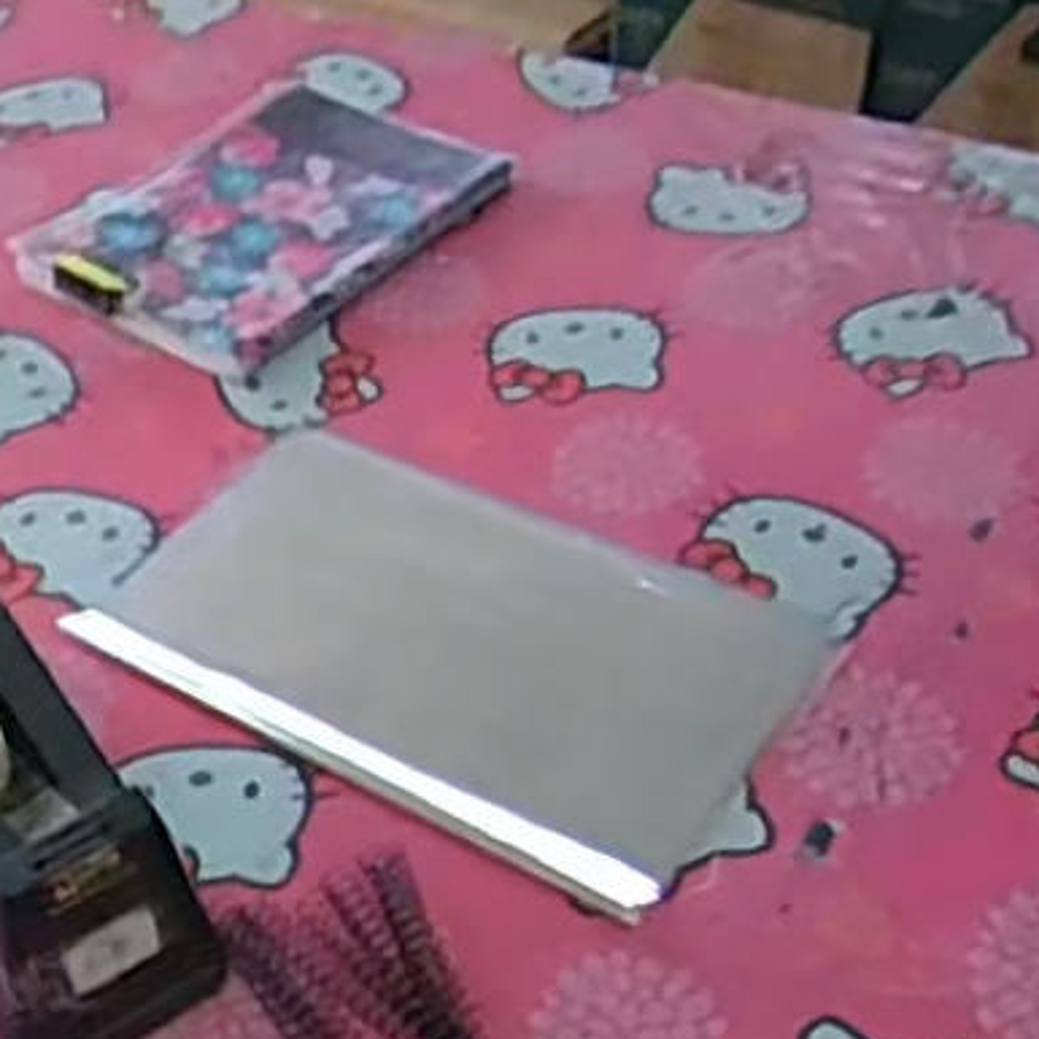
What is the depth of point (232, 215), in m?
0.89
